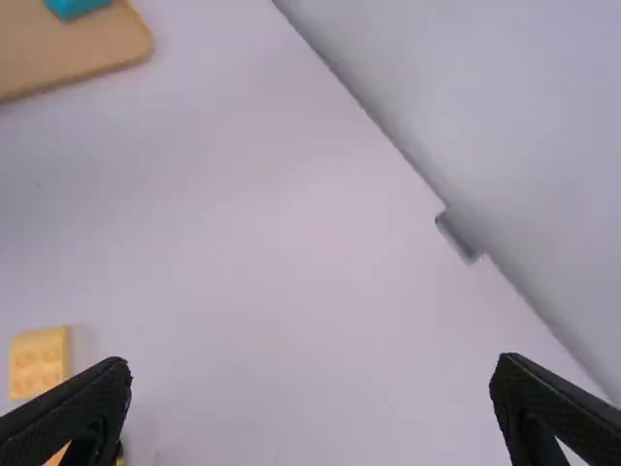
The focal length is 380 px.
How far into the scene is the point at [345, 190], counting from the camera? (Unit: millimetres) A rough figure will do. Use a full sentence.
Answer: The distance between the lens and the point at [345, 190] is 420 mm.
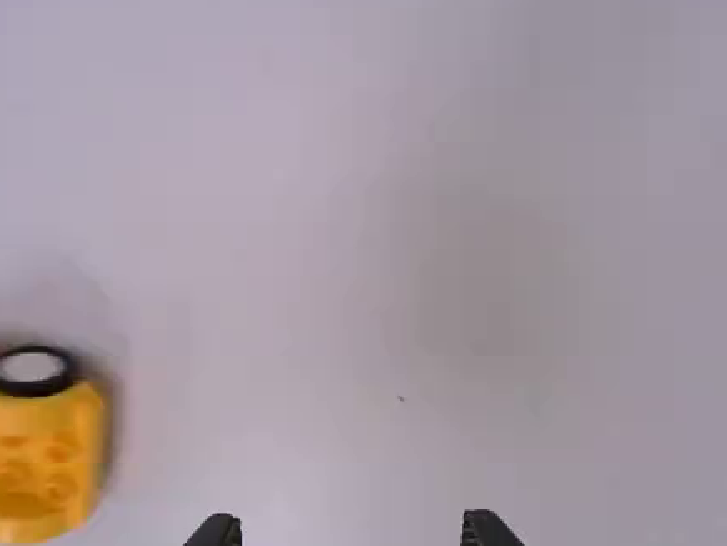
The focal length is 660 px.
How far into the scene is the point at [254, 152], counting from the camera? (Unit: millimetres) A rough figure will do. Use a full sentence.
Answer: The distance between the lens and the point at [254, 152] is 192 mm.
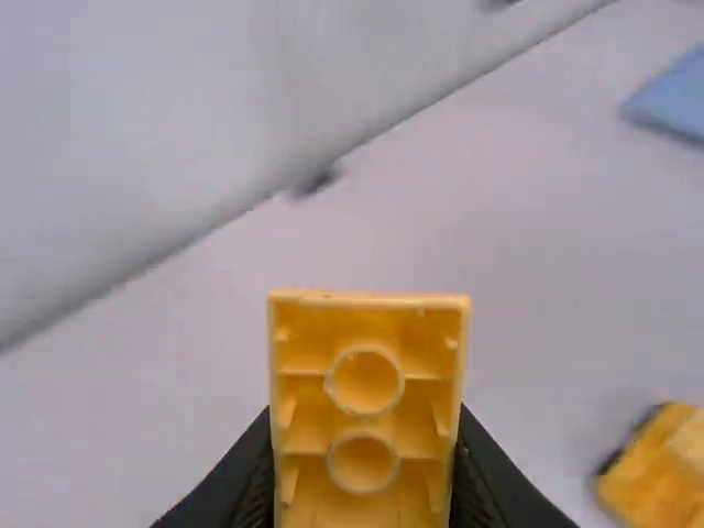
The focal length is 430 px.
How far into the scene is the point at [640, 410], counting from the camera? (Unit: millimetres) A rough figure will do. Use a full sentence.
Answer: The distance between the lens and the point at [640, 410] is 322 mm.
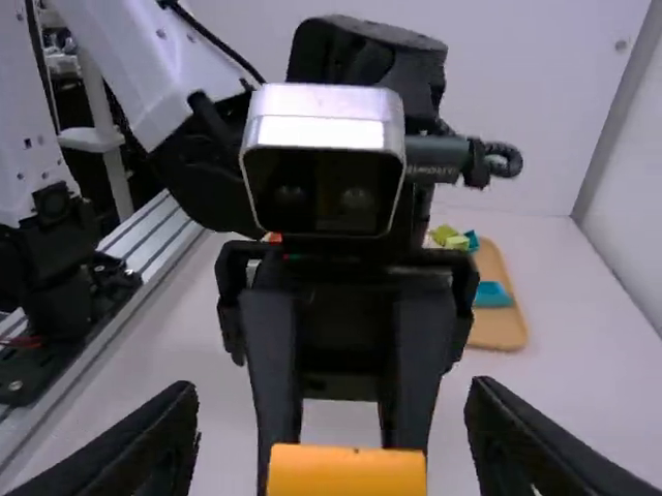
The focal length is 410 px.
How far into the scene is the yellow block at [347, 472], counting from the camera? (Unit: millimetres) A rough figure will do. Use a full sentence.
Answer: The distance between the lens and the yellow block at [347, 472] is 80 mm.
